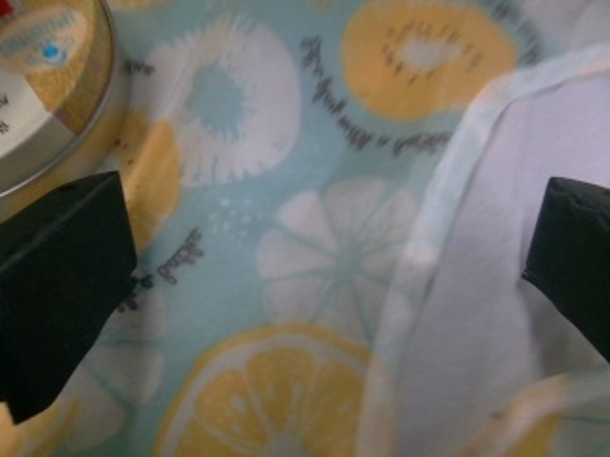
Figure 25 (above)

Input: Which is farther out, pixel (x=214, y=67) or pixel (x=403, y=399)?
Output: pixel (x=214, y=67)
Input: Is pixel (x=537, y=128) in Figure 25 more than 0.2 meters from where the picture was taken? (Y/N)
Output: N
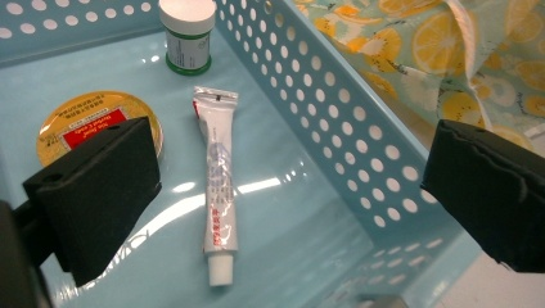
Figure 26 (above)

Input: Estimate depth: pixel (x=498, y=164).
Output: 0.064 meters
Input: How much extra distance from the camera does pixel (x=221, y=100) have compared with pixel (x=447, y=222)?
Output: 0.073 meters
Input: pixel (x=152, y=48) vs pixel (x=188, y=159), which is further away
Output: pixel (x=152, y=48)
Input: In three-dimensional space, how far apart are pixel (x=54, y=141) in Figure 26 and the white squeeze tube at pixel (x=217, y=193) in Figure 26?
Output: 0.104 meters
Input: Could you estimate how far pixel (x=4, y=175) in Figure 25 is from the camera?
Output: 0.079 meters
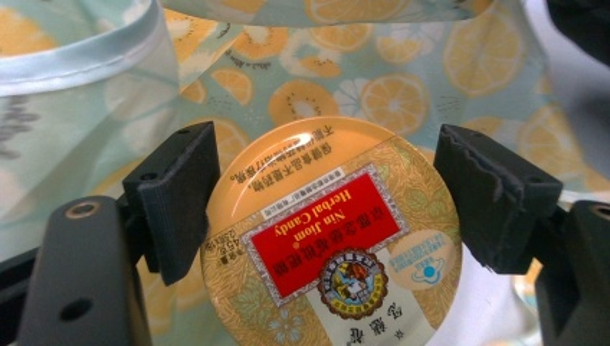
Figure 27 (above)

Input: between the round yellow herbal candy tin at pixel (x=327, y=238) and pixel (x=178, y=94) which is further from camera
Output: pixel (x=178, y=94)
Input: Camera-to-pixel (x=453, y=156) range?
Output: 0.088 meters
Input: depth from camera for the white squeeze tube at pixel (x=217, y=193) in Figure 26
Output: 0.176 meters
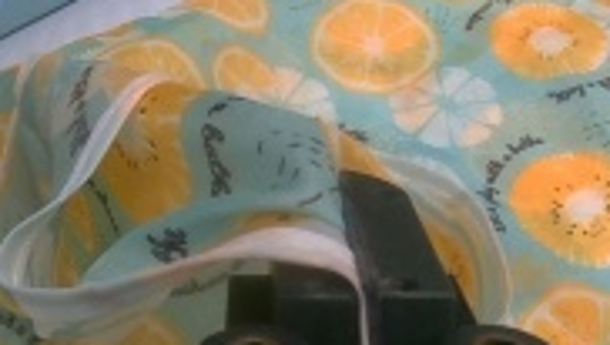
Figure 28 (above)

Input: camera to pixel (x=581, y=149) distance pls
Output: 0.267 meters
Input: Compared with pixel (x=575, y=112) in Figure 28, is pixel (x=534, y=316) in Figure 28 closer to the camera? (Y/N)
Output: Y
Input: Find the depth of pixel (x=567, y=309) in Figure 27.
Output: 0.060 meters
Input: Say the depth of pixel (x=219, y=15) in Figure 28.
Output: 0.313 meters
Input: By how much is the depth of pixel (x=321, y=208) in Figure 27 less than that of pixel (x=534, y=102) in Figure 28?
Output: 0.203 meters
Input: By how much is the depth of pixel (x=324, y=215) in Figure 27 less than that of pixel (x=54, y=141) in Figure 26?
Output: 0.090 meters
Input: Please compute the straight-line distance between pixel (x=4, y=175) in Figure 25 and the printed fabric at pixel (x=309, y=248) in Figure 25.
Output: 0.064 meters
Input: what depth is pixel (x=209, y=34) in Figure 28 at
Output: 0.306 meters
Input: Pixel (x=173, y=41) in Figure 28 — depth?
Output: 0.301 meters
